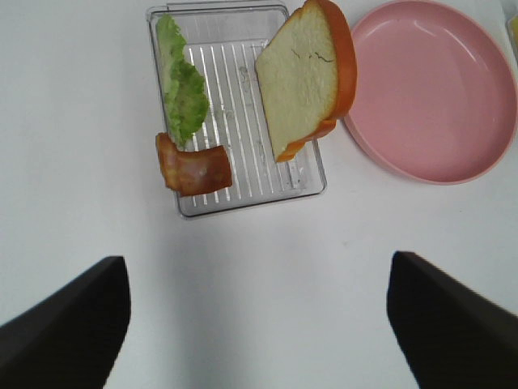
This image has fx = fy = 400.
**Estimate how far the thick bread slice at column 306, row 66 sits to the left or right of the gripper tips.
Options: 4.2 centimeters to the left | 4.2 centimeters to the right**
4.2 centimeters to the right

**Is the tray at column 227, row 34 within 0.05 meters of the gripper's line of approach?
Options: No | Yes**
No

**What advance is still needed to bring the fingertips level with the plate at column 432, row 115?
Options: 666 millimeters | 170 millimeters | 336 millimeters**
336 millimeters

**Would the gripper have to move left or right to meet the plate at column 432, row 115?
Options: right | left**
right

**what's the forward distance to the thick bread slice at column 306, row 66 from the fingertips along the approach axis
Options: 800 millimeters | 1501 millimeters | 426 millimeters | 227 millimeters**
227 millimeters

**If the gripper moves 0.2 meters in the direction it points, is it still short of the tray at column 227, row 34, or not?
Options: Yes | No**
Yes

